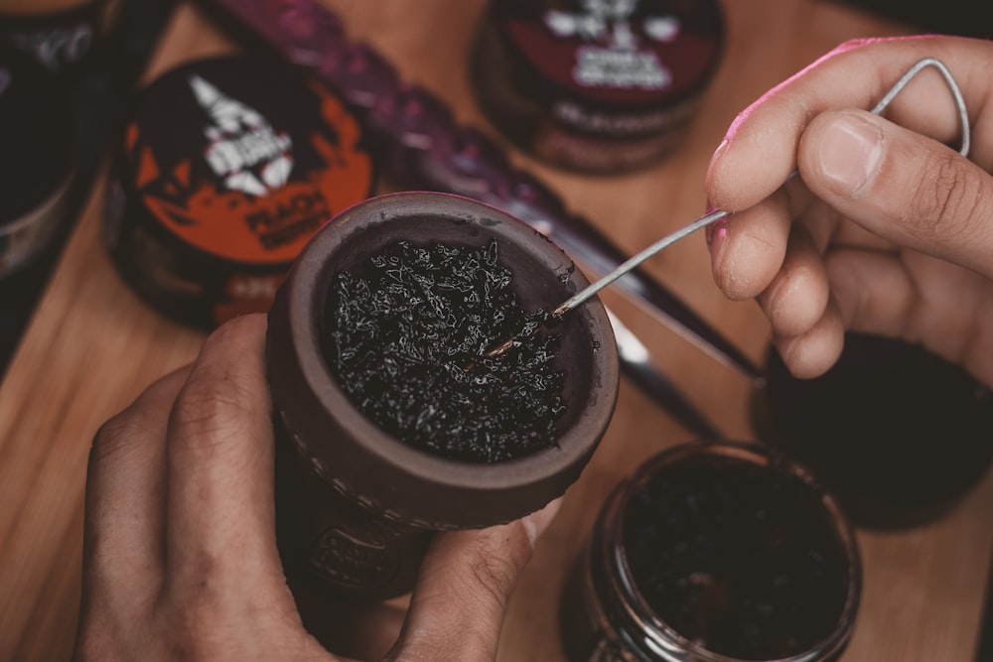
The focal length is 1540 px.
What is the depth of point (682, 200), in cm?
52.7
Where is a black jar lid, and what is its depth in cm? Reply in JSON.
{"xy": [228, 183], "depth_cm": 43.8}
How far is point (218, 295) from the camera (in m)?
0.430
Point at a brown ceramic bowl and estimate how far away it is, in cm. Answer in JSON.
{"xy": [380, 452], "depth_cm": 29.2}
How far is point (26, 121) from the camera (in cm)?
44.2
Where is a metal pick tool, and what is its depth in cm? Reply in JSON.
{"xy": [716, 216], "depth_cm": 36.4}
